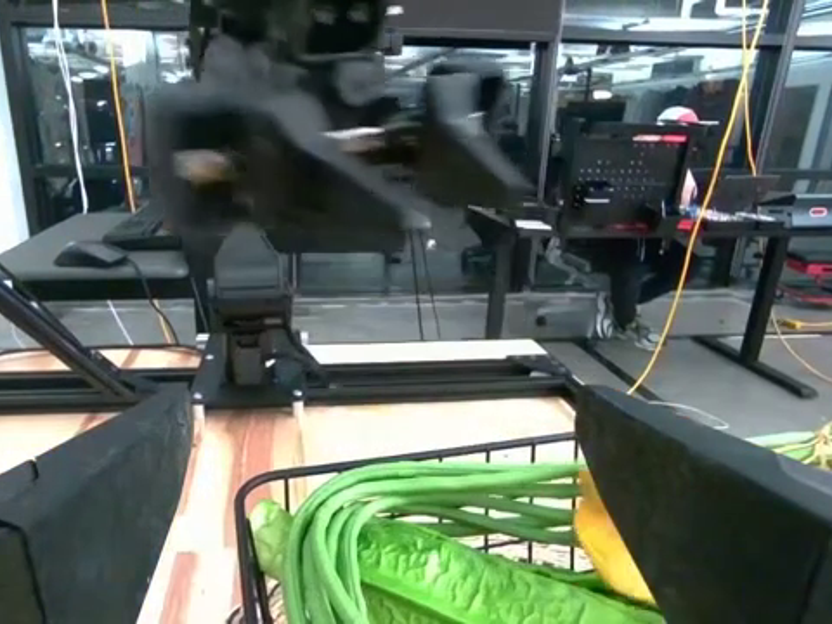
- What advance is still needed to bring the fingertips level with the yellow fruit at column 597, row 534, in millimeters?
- Still 99 millimeters.
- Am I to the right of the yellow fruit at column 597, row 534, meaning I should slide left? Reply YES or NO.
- NO
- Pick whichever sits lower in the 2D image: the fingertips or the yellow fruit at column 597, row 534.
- The yellow fruit at column 597, row 534 is lower in the 2D image.
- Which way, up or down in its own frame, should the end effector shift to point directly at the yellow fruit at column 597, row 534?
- It's down in the gripper's frame.
